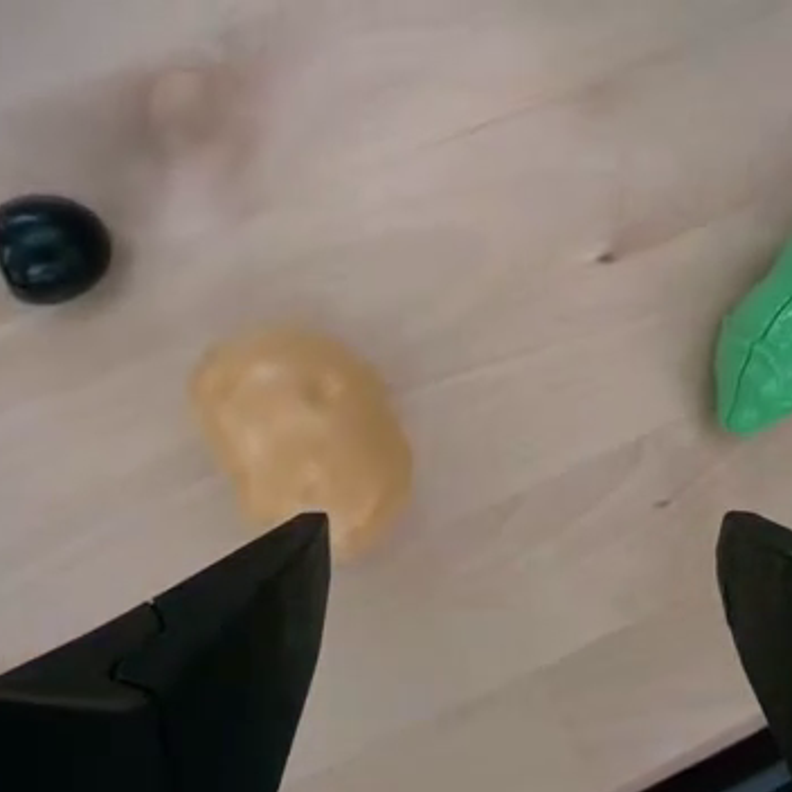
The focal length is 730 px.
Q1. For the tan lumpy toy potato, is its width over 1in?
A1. yep

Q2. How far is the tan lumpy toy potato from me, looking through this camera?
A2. Roughly 5.8in from the viewpoint.

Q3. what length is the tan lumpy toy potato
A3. I'd put the tan lumpy toy potato at 2.1in.

